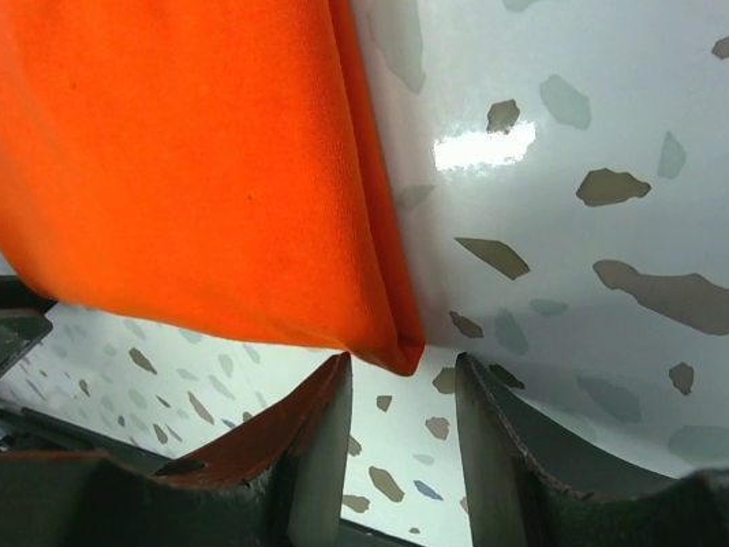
[request] How far the fingers are from the orange cloth at column 171, row 157, in cm? Leave out the unit.
[reply] 8.1
